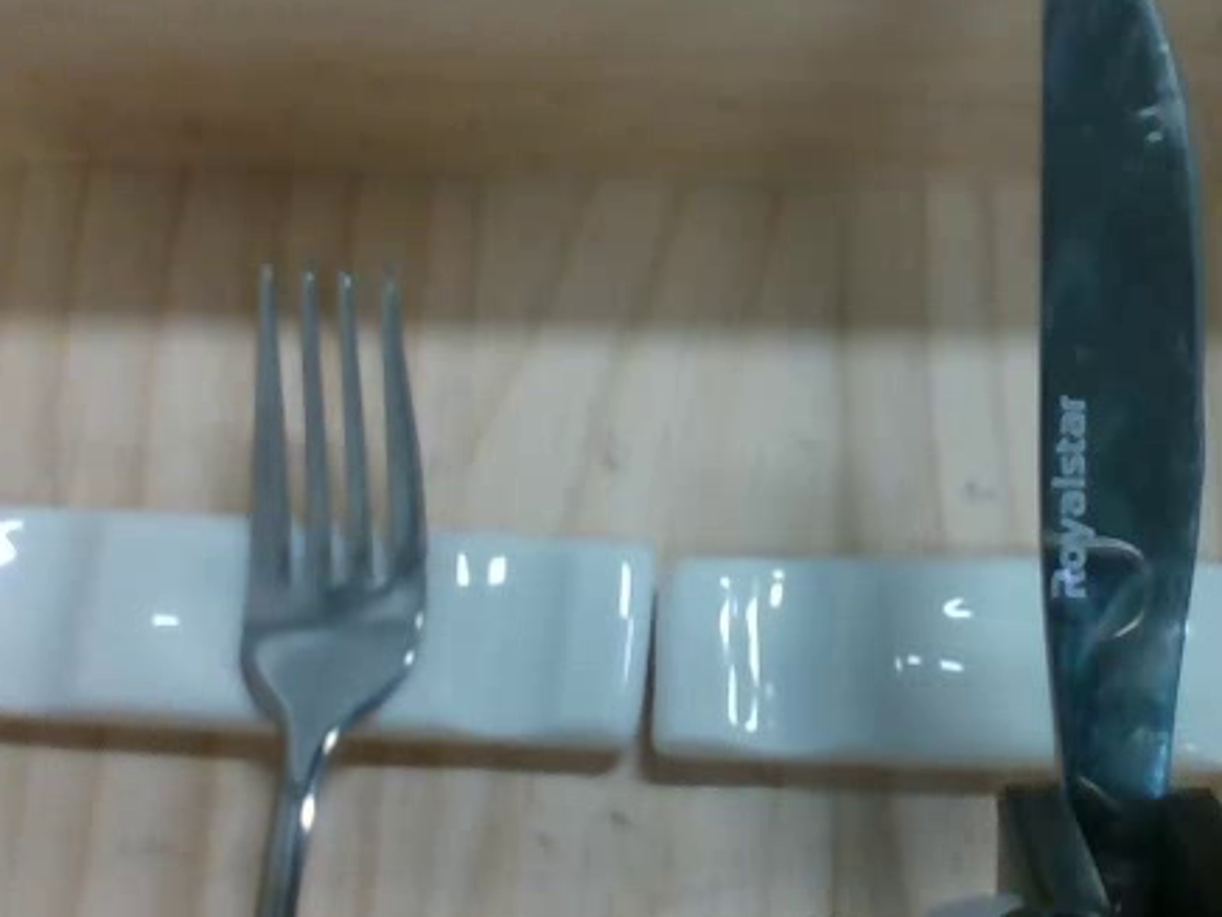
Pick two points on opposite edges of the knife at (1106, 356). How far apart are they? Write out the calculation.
Physical span: about 1.7 cm
Endpoints: (1041, 356), (1203, 356)
Span in the image = 1203 - 1041 = 162 px
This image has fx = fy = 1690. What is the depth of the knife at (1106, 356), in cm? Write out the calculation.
Depth = focal length * physical span / span in the image = 1690 * 1.7 / 162 = 17.7 cm
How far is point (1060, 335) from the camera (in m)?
0.18
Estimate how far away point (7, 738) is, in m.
0.26
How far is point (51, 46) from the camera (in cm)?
25.4
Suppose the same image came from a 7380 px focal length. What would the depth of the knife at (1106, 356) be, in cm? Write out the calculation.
Depth = focal length * physical span / span in the image = 7380 * 1.7 / 162 = 77.4 cm
